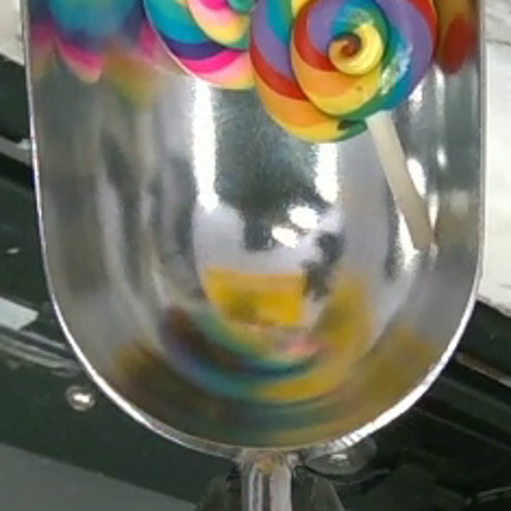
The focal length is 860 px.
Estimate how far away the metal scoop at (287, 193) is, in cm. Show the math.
Physical size ≈ 5.8 cm
Edges: (41, 205), (480, 184)
Size in the image = √((480 − 41)² + (205 − 184)²) = 440 px
Depth = focal length × physical size ÷ size in the image = 860 × 5.8 ÷ 440 = 11.3 cm
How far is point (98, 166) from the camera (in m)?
0.117
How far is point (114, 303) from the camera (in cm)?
11.8
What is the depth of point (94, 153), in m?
0.117
